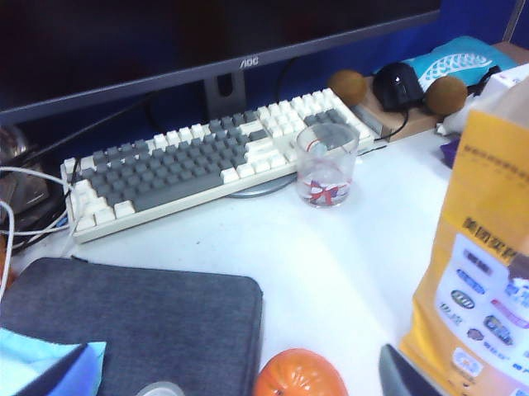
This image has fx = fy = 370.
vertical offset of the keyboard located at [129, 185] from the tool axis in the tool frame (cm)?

Down by 14.7 cm.

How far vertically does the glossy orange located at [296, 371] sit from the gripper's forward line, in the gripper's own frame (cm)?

Down by 17.7 cm.

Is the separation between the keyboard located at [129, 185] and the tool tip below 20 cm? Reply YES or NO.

NO.

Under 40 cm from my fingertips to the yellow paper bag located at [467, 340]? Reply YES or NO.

YES.

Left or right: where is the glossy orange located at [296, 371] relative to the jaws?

Right.

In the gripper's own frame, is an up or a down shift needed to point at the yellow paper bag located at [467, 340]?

Down.

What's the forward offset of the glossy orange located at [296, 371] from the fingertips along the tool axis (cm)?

12.4 cm.

